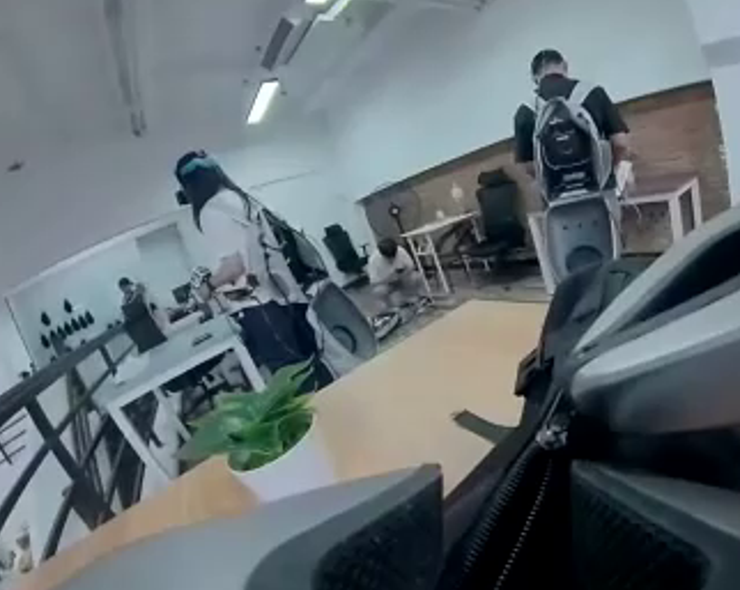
real distance the spot at 265,308 to the spot at 230,145: 4.57 m.
depth at the spot at 371,122: 4.75 m.
which farther the spot at 488,47 vs the spot at 348,200: The spot at 348,200.
